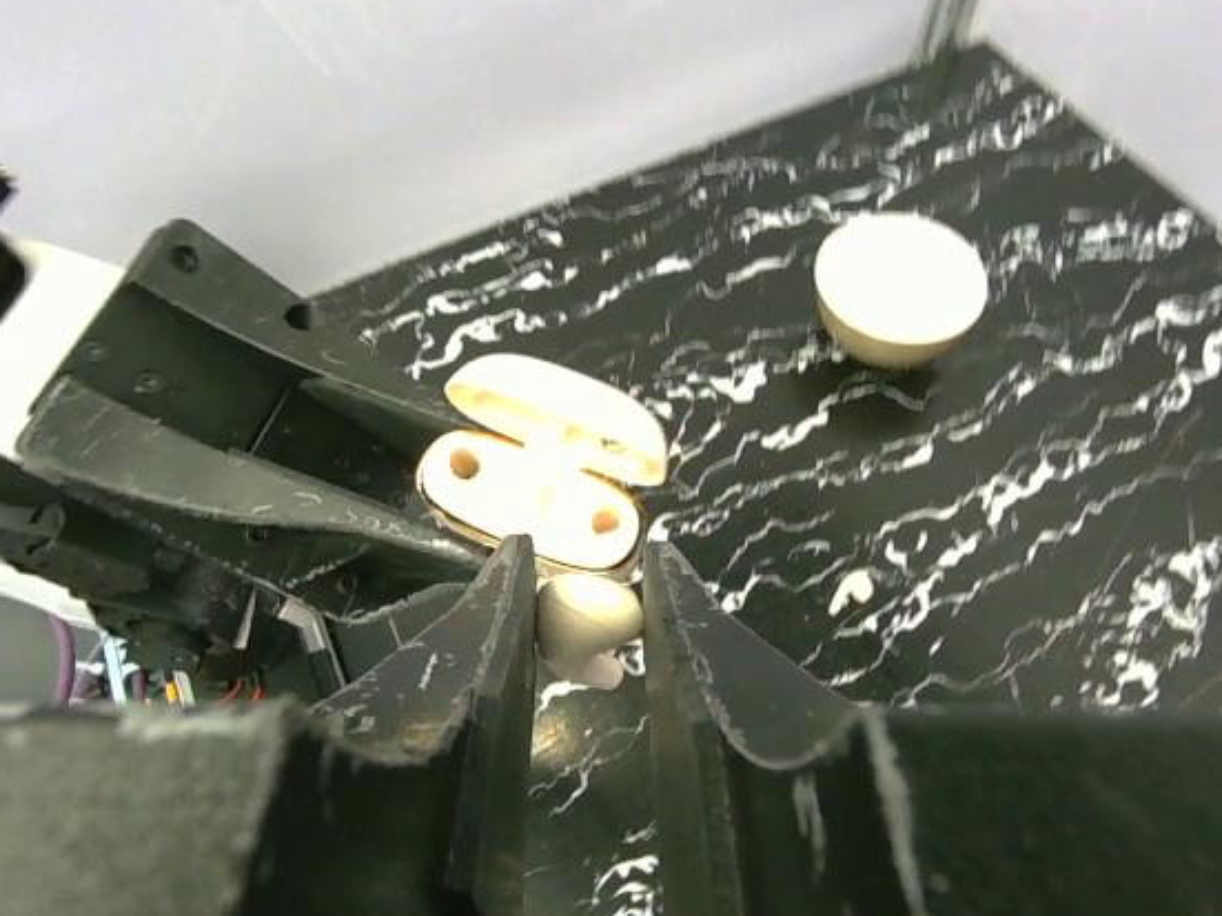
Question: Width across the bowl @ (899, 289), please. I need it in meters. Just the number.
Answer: 0.115

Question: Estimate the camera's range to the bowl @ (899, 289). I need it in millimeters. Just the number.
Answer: 632

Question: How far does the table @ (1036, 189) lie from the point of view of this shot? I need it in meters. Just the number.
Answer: 0.719

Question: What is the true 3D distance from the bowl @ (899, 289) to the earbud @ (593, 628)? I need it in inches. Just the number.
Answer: 22.0

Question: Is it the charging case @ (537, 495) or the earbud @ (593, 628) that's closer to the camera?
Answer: earbud

